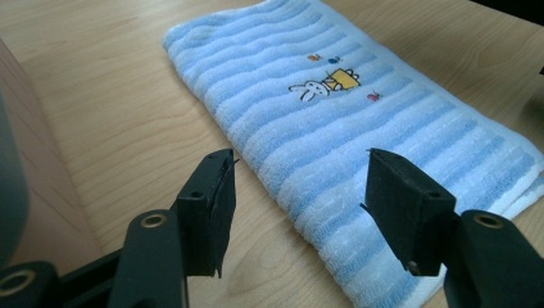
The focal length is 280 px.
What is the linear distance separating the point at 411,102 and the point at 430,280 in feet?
0.394

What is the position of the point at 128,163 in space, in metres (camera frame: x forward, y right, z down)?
(0.179, -0.092, 0.006)

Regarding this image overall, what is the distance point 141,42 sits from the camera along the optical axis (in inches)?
10.28

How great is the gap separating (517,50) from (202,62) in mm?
290

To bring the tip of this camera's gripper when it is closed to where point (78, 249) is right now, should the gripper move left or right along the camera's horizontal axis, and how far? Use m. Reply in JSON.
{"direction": "left", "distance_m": 0.071}

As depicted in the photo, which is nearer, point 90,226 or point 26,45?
point 90,226

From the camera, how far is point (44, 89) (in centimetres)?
22.1

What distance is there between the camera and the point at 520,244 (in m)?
0.056

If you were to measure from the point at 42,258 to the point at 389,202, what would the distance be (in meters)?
0.106

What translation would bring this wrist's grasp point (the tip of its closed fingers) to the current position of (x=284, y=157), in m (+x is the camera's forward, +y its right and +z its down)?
(0.044, -0.003, -0.006)

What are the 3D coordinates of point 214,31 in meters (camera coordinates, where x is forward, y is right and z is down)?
(0.242, -0.050, -0.107)

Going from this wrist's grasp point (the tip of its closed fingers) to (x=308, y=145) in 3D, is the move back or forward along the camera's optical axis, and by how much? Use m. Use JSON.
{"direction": "forward", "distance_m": 0.051}

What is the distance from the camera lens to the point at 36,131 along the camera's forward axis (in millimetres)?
147

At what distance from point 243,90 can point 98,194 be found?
0.365ft

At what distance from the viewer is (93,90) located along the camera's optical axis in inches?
8.67

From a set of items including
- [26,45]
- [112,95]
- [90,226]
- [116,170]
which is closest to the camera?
[90,226]

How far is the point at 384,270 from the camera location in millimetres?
127

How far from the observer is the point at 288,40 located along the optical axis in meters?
0.240

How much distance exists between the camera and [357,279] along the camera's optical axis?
12.5 centimetres

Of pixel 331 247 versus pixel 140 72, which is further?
pixel 140 72

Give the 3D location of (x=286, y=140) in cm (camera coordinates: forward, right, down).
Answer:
(16.5, 0.9, -0.8)

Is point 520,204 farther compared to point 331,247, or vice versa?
point 520,204

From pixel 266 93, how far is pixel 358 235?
0.358 ft

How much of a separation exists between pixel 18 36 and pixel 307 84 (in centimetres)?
28.4

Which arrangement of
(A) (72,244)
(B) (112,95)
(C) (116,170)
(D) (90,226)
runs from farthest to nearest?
1. (B) (112,95)
2. (C) (116,170)
3. (D) (90,226)
4. (A) (72,244)

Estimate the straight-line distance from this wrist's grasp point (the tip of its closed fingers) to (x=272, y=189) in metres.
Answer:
0.044

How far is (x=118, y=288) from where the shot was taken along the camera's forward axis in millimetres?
48
